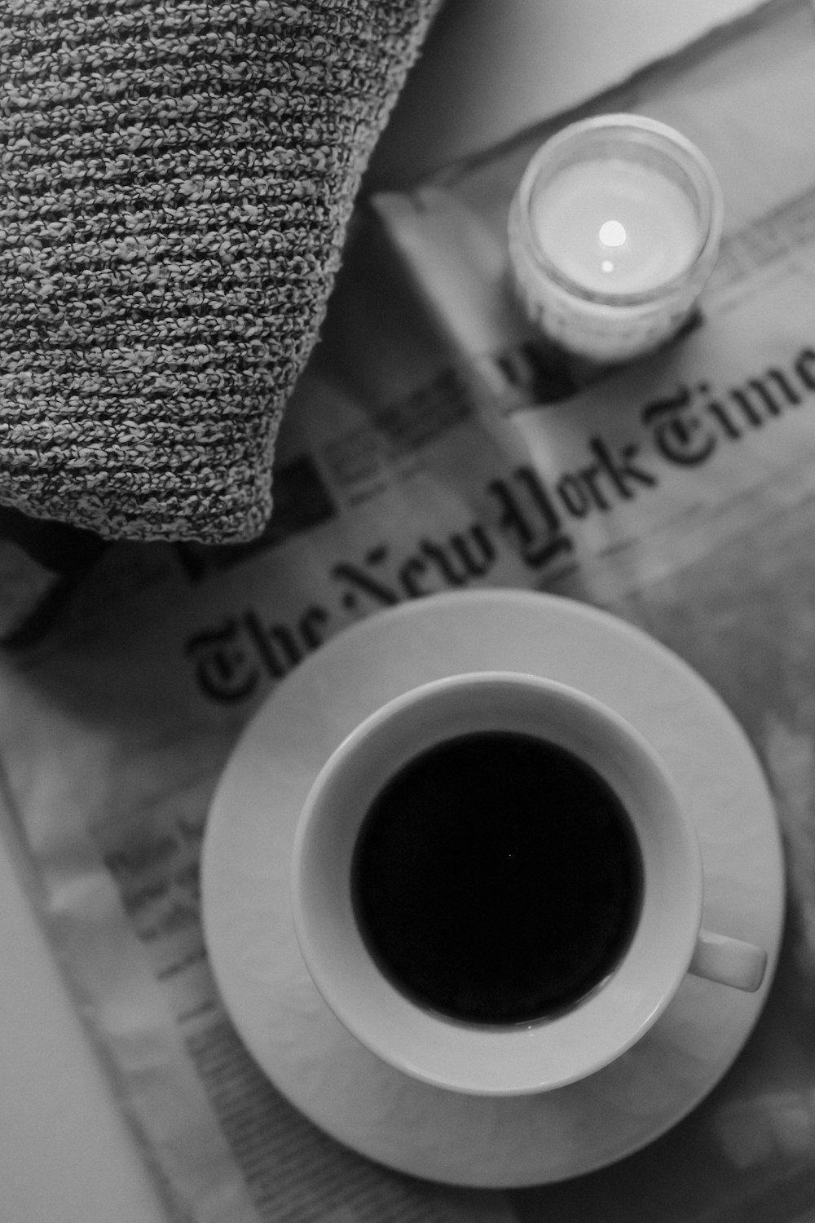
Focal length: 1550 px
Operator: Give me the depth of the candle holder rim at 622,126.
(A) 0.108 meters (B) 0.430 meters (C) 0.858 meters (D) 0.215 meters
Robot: B
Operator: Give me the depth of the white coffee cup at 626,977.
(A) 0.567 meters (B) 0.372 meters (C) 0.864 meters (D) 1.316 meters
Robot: B
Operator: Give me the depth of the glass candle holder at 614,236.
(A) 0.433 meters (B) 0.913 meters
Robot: A
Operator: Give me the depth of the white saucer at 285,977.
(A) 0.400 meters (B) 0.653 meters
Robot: A
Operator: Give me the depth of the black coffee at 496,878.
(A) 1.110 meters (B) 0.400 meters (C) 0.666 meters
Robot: B
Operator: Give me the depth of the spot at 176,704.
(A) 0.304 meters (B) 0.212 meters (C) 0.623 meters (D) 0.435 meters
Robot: D
